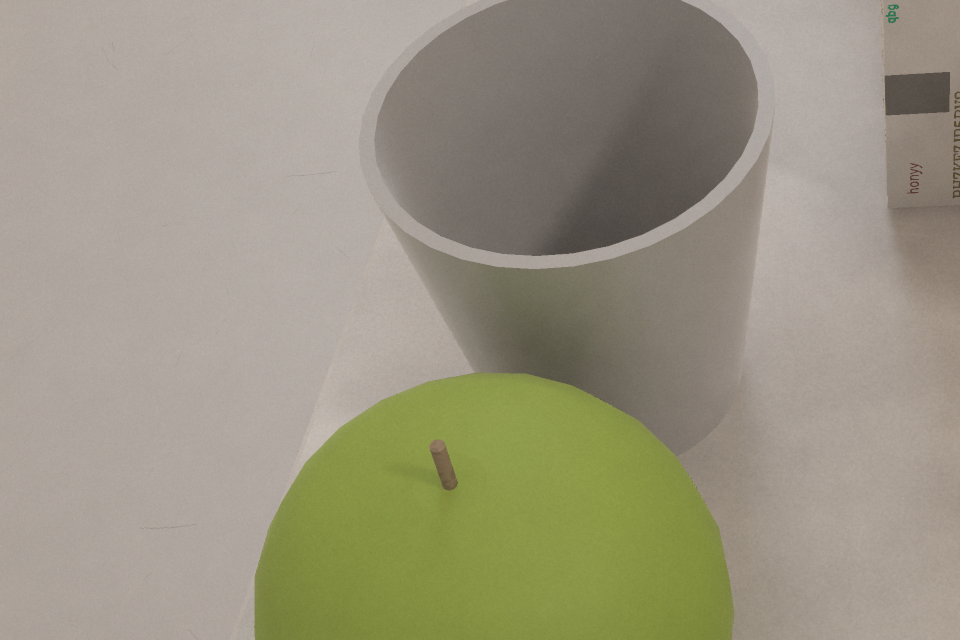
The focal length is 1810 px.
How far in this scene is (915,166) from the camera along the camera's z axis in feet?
1.298

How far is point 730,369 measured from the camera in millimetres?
365

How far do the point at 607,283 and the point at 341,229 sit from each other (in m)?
1.286

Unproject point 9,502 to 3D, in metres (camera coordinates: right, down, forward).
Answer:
(-0.380, 0.147, 1.459)

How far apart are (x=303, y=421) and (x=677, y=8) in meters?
1.130

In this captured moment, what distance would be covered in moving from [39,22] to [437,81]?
159.5 centimetres

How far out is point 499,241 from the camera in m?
0.387

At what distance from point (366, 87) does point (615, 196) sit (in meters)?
1.338

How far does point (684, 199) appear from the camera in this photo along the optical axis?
0.381m

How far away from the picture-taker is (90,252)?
1630 millimetres

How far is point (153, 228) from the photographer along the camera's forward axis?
1636mm

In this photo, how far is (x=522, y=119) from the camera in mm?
375

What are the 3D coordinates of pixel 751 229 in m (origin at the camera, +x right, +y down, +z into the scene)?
(0.050, -0.017, 0.334)

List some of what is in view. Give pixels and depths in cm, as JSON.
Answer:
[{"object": "cup", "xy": [580, 174], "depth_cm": 38.6}]

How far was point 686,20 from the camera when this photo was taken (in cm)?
35.0

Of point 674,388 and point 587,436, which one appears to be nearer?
point 587,436

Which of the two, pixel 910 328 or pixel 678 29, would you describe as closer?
pixel 678 29

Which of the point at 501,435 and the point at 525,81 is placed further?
the point at 525,81
